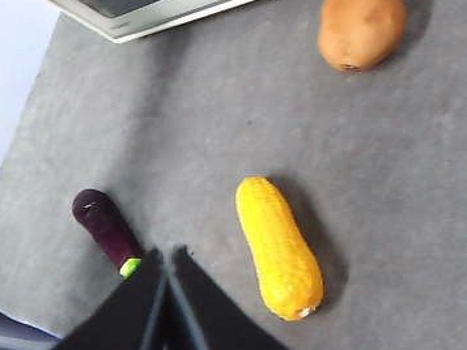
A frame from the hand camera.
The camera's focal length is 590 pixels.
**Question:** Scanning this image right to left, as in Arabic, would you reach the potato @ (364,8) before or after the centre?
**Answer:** before

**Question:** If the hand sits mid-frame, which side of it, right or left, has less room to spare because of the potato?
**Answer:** right

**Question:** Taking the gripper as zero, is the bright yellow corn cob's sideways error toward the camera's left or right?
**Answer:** right

